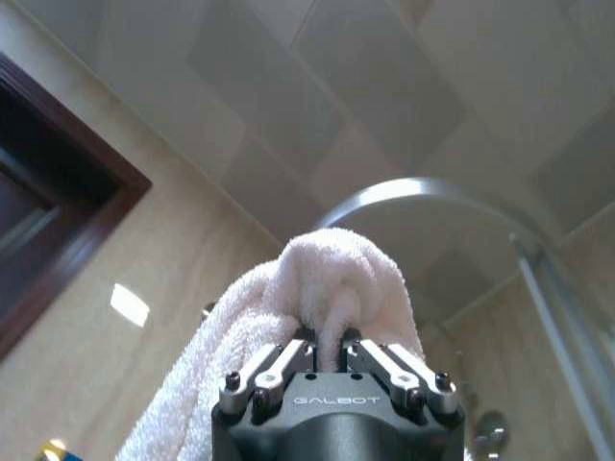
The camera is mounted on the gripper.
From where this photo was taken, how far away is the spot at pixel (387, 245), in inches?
It's roughly 54 in from the lens.
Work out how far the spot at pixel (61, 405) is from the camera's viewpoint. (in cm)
It's roughly 77 cm from the lens.
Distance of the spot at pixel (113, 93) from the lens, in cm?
Close to 130 cm.
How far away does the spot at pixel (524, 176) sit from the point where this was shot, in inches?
Maybe 44 in.
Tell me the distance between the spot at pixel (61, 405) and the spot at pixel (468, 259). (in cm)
About 142 cm.
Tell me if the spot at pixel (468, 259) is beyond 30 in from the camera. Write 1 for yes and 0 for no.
1
